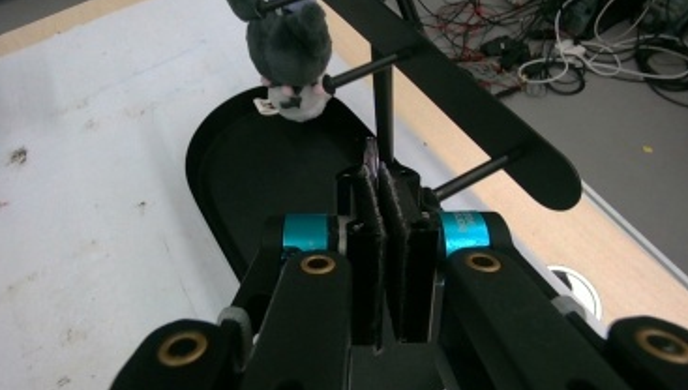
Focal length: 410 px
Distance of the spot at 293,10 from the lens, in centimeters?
27.5 cm.

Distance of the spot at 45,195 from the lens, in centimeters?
37.0 cm.

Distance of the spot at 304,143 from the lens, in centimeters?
38.4 cm.

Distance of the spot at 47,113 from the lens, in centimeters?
42.3 cm.

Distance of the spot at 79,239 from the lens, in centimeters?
34.6 cm.

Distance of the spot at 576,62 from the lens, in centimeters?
131.1 cm.

